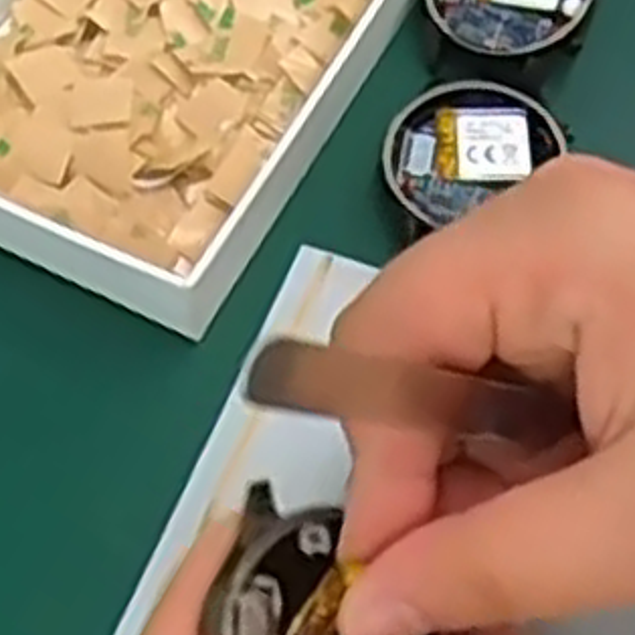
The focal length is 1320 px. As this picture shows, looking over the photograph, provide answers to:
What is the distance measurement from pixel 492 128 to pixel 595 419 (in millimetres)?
130

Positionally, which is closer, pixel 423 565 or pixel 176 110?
pixel 423 565

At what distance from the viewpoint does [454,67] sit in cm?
33.9

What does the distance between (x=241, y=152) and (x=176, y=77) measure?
27 mm

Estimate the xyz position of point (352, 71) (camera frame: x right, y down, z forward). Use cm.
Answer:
(0.9, -6.3, 33.4)

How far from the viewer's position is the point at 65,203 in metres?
0.320

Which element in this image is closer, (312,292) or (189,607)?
(189,607)

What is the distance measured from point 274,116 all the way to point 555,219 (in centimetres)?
14.2

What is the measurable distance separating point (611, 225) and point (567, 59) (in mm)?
145

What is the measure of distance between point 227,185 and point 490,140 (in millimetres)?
65

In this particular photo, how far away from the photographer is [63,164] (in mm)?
325

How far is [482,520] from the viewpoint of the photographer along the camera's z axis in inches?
8.25

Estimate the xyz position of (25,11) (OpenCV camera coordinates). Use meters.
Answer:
(-0.077, -0.081, 0.348)

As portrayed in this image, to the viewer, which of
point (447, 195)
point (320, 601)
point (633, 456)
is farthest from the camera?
point (447, 195)

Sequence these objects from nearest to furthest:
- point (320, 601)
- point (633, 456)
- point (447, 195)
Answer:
point (633, 456)
point (320, 601)
point (447, 195)

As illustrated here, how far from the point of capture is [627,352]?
20.1 cm

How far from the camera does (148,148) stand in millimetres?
325

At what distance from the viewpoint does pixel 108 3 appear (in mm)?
345

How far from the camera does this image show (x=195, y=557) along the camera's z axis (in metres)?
0.231

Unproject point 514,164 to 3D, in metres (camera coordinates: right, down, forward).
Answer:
(0.048, -0.037, 0.320)

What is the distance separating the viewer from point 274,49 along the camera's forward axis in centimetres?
33.6

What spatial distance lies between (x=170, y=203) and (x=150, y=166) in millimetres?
11

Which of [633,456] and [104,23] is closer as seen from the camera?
[633,456]
